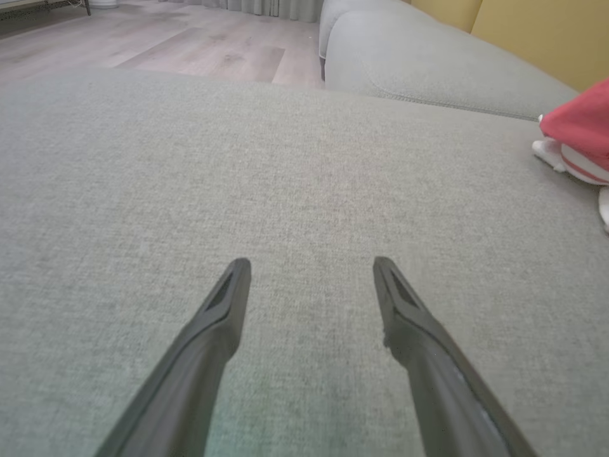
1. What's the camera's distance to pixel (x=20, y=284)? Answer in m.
~0.128 m.
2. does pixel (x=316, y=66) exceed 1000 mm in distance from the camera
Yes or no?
Yes.
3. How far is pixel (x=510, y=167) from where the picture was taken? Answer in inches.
~9.5 in.
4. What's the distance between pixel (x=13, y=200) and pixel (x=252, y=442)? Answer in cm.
~17.4 cm.
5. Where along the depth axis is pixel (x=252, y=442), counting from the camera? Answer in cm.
~9.8 cm.
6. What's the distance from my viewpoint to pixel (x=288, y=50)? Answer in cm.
~211.3 cm.
